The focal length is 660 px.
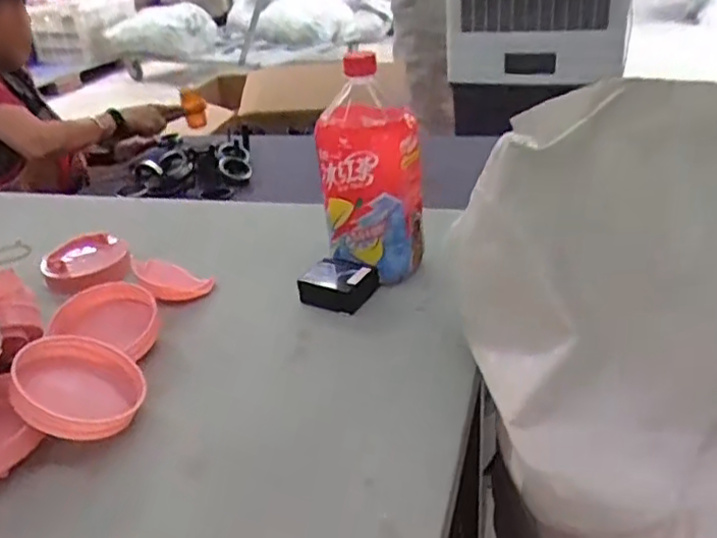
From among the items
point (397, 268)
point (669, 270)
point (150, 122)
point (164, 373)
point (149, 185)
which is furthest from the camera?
point (150, 122)

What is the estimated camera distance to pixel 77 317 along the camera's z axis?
24.34 inches

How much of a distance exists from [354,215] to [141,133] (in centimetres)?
112.8

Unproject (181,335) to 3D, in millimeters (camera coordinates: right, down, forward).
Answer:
(-165, 62, 616)

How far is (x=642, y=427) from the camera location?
1.351 ft

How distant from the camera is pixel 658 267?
0.38 meters

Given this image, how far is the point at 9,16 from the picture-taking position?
4.952 feet

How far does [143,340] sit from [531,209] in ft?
1.22

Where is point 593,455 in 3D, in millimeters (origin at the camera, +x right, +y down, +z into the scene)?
(151, 120, 423)

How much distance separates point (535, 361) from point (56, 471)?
35.8 centimetres

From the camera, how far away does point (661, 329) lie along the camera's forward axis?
395 millimetres

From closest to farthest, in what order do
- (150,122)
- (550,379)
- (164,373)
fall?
(550,379) < (164,373) < (150,122)

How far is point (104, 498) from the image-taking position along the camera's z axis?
1.541 feet

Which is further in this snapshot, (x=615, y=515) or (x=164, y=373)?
(x=164, y=373)

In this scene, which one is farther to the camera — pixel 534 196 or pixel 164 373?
pixel 164 373

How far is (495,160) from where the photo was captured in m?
0.44

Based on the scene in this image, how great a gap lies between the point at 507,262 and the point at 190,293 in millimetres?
344

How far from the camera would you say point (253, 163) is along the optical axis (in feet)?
5.06

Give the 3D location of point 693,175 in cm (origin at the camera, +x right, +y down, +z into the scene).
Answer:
(17.5, -4.9, 34.5)

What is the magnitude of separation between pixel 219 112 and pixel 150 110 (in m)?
0.34

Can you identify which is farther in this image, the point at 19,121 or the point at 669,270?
the point at 19,121

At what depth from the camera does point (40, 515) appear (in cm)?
45.6

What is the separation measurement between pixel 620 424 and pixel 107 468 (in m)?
0.37
